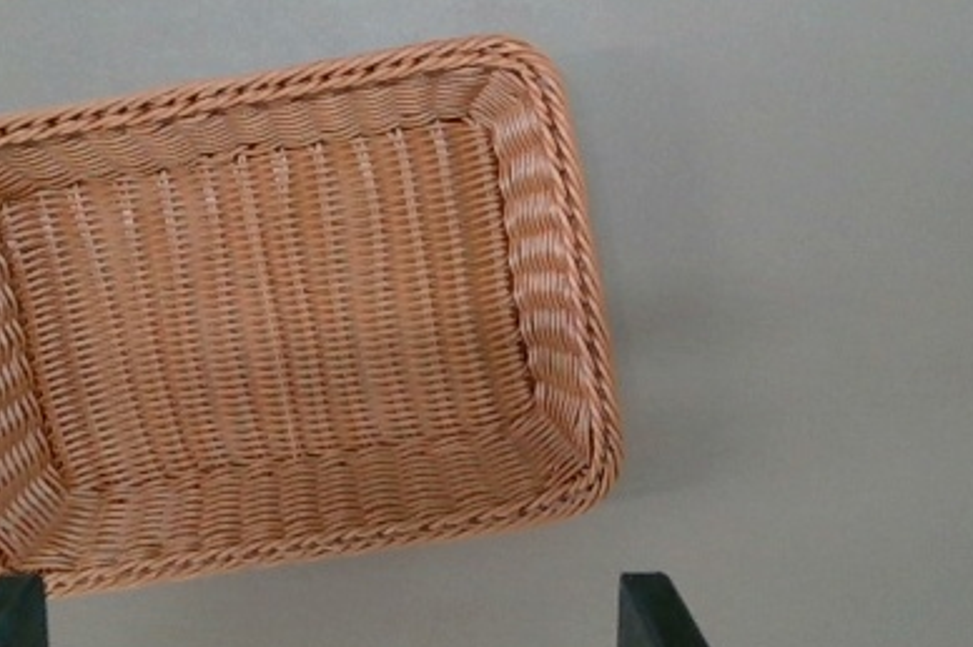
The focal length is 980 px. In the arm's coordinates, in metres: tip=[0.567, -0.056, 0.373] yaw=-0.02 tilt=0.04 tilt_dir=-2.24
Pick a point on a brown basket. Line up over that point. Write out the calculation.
Brown basket: pixel (252, 319)
Where the gripper would land: (394, 261)
Gap right in the image ≈ -0.080 m
Gap up in the image ≈ -0.032 m
Image right, in the arm's axes = (cos(yaw), sin(yaw)) = (cos(-0.02), sin(-0.02)) = (1.000, -0.020)
Image up, in the arm's axes = (-sin(yaw), cos(yaw)) = (0.020, 1.000)
Move = gap right × image right + gap up × image up = -0.080 × (1.000, -0.020) + (-0.032) × (0.020, 1.000) = (-0.081, -0.030) m
New position = tip + move = (0.567, -0.056) + (-0.081, -0.030) = (0.486, -0.086) m
Length of the move = √((-0.081)² + (-0.030)²) = 0.086 m
Lined up already (within 0.02 m)? 0.086 ≥ 0.02, so no
